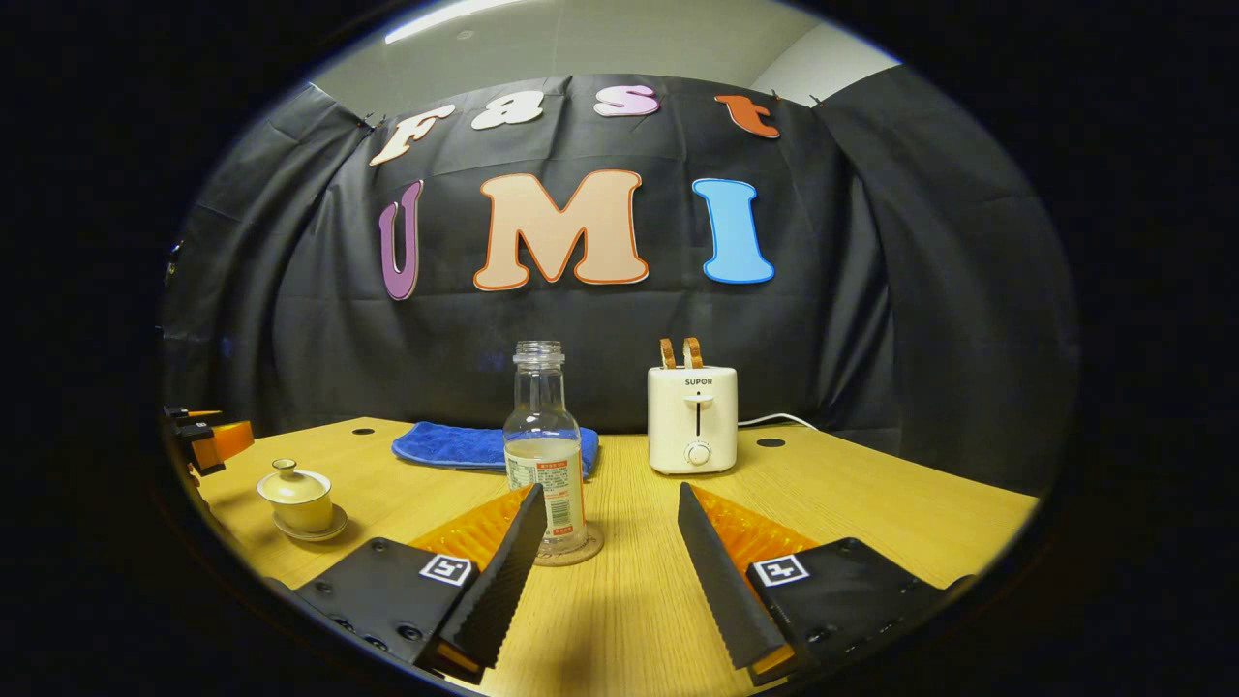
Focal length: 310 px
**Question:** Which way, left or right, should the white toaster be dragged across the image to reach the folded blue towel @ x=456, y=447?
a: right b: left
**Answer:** b

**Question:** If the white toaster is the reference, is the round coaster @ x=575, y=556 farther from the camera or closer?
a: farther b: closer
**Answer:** b

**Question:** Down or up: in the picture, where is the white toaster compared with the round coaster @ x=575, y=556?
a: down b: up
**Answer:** b

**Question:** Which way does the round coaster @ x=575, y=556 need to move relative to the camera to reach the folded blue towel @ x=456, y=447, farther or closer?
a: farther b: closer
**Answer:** a

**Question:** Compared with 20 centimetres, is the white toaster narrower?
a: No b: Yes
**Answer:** b

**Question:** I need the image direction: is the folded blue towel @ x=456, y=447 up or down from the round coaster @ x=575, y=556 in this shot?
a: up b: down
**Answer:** a

